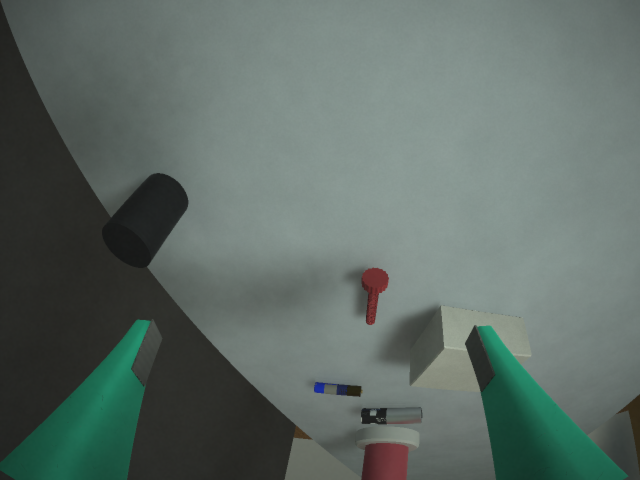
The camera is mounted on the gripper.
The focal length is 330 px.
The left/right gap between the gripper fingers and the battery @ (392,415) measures 8 cm right.
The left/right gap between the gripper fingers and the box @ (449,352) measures 8 cm right.
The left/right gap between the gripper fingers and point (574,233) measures 14 cm right.
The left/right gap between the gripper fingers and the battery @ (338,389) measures 2 cm right.
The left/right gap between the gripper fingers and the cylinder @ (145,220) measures 8 cm left.
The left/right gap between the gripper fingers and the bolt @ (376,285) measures 3 cm right.
